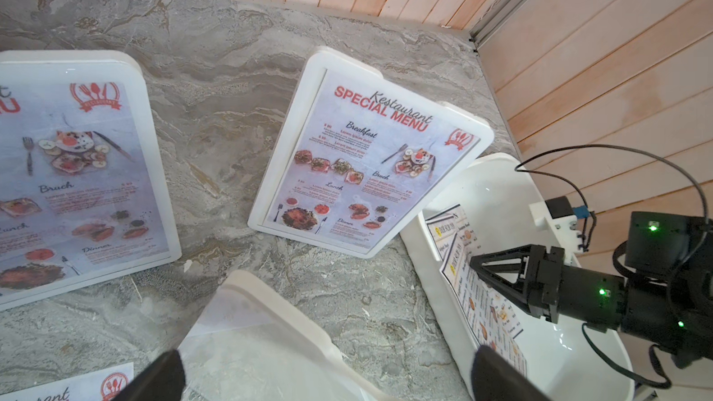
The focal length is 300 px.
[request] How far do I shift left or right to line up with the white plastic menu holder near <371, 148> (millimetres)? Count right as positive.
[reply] 39
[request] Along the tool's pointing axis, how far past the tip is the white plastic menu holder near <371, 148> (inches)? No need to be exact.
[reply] 7
